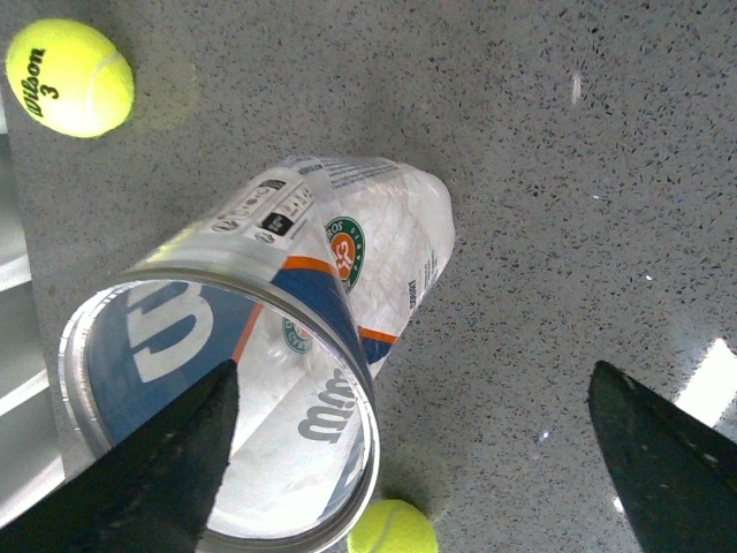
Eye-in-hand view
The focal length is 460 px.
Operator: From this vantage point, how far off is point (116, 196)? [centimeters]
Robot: about 37 centimeters
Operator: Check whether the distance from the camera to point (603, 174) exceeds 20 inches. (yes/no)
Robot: no
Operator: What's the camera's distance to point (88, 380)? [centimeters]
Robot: about 11 centimeters
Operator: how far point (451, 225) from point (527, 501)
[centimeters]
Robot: about 21 centimeters
